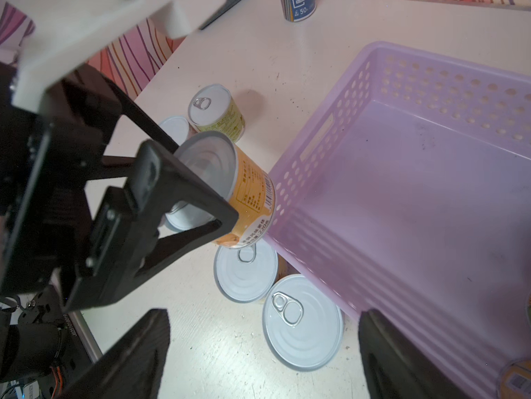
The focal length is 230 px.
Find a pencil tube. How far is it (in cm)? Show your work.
Pixel: (300, 0)
Edge pixels: (281, 2), (315, 0)
Size in pixels = √((315 - 281)² + (2 - 0)²) = 34 px
True size ≈ 6.4 cm
Distance = focal length × true size / size in pixels = 230 × 6.4 / 34 = 43.3 cm
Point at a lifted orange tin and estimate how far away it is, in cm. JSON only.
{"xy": [248, 184], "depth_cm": 16.7}
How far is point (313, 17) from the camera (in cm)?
47.0
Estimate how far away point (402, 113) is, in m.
0.33
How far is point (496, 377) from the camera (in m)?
0.21
